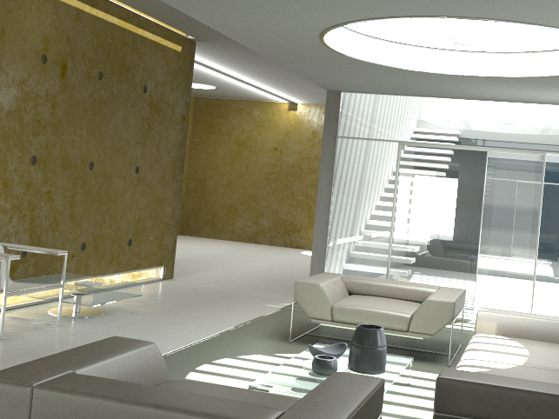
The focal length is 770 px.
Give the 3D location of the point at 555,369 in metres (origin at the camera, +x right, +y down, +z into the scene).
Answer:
(1.80, 1.05, 4.97)

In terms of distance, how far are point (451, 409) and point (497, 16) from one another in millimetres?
2645

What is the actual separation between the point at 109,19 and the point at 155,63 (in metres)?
1.16

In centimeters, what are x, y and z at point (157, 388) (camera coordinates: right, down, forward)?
(-49, 72, 322)

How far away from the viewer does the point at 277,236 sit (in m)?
17.7

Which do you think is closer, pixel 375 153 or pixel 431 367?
pixel 431 367

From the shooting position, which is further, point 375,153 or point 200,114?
point 200,114

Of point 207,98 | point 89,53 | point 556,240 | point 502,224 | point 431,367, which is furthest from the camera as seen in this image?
point 207,98

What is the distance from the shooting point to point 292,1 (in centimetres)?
521

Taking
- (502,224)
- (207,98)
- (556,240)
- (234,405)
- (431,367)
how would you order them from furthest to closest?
(207,98) > (556,240) > (502,224) > (431,367) > (234,405)

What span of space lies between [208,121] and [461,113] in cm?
977

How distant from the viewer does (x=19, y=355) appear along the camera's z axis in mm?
5967

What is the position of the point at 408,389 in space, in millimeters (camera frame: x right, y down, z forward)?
(971, 1352, 5833)

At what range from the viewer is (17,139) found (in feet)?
24.5

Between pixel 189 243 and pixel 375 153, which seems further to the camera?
pixel 189 243

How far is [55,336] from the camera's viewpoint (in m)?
6.67

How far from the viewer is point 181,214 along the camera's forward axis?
60.2 feet

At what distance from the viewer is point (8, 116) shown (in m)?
7.31

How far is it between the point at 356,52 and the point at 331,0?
2.13 m

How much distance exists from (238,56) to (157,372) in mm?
8235

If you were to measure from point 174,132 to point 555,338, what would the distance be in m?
6.09

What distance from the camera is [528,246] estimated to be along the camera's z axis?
9.03m

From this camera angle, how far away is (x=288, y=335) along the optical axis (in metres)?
7.49
